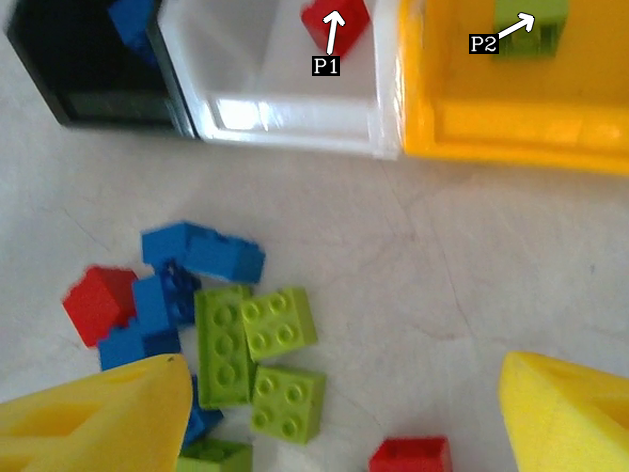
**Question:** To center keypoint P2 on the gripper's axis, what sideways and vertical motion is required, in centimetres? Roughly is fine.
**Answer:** 9 right and 7 up

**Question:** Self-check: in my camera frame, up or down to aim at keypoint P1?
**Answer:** up

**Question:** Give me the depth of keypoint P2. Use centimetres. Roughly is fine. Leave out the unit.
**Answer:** 19

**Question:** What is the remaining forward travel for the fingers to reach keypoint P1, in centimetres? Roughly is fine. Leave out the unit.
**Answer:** 19

